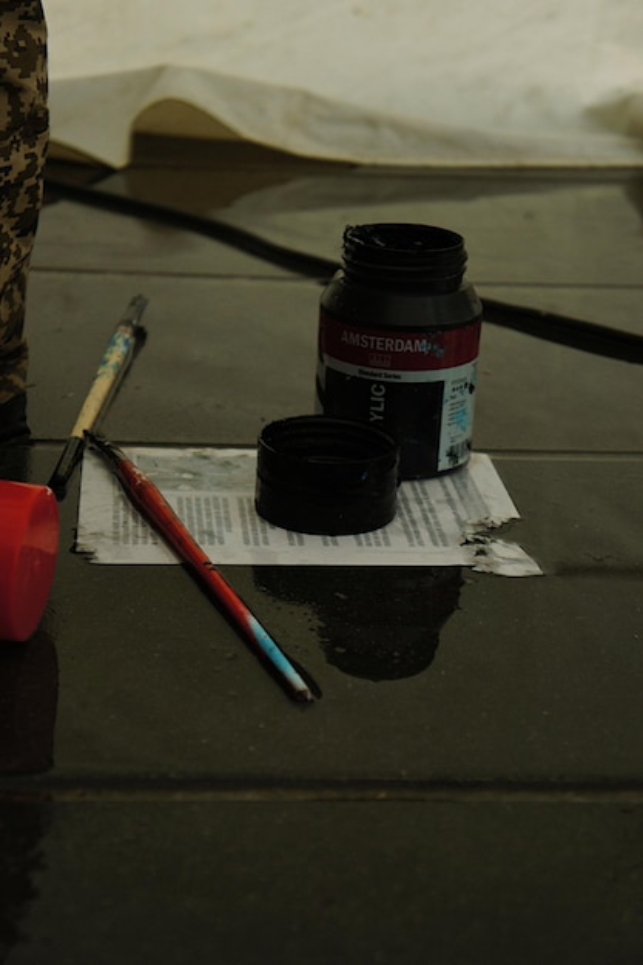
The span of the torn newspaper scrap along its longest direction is 23.3 cm.
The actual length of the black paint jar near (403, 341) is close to 13.2 cm.
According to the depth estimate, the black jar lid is 109.8 cm from the camera.
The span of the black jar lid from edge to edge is 6.9 cm.
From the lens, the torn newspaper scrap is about 110.8 cm away.
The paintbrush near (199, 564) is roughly 1.1 cm across.
